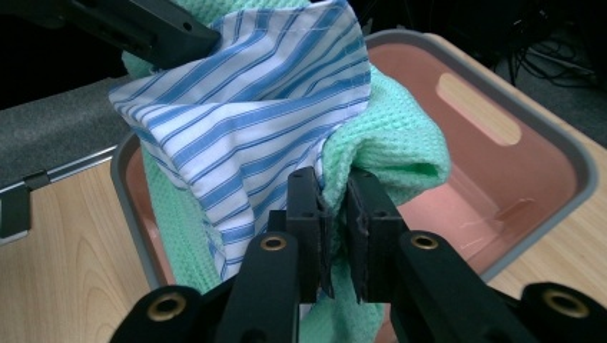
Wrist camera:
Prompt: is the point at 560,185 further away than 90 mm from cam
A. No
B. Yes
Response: B

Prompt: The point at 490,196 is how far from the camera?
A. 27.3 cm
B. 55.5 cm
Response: A

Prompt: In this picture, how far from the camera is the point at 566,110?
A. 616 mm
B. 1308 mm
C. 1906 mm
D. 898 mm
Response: B

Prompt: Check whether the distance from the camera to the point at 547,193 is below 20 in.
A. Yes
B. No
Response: A

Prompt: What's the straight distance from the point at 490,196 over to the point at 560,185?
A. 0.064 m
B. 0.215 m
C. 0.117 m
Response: A

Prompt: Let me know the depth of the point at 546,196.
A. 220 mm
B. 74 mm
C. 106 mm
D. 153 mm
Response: A

